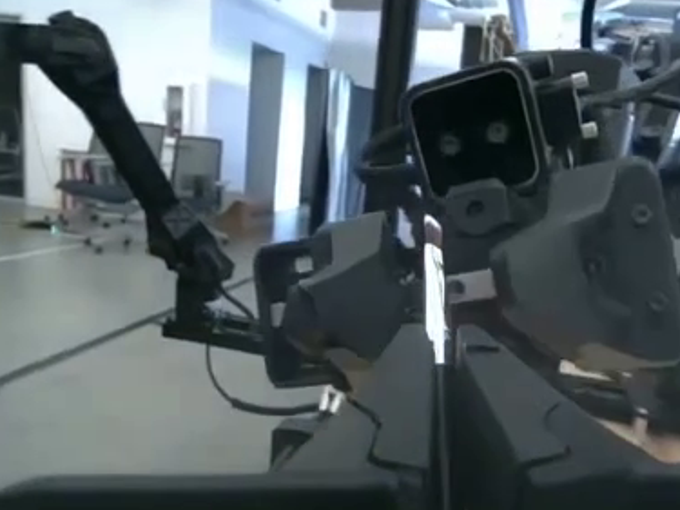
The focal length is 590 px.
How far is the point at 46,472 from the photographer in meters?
1.849

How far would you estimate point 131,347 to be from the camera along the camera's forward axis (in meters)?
2.919

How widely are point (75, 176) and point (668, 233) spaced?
558.7 centimetres

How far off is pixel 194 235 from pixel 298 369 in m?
0.577

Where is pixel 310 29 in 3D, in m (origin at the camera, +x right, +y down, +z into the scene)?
(-0.243, -1.966, 5.155)

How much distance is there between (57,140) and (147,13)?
4.361 feet

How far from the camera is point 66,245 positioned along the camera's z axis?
490.0cm

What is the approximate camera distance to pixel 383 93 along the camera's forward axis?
645 millimetres

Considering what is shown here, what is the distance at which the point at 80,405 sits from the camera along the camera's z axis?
2303 millimetres

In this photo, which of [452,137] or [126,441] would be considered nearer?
[452,137]

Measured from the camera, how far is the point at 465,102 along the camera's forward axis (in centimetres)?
20.2

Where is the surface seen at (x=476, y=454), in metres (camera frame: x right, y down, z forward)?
(0.019, 0.027, 0.080)

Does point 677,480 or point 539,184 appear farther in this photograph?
point 539,184

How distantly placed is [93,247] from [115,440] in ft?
10.557

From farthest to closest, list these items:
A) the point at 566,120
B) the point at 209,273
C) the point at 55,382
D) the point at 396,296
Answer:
the point at 55,382, the point at 209,273, the point at 566,120, the point at 396,296

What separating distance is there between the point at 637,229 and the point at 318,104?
528.3 centimetres

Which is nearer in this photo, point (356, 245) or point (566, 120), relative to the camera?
point (356, 245)

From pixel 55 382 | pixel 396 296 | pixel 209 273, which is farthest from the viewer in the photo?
pixel 55 382

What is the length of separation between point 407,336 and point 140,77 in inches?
217.12

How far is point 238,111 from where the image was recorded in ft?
17.113

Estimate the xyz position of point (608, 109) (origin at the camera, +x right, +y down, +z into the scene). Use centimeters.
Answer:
(11.5, -6.2, 24.2)

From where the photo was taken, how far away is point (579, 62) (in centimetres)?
24.0

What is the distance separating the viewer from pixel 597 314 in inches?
5.86
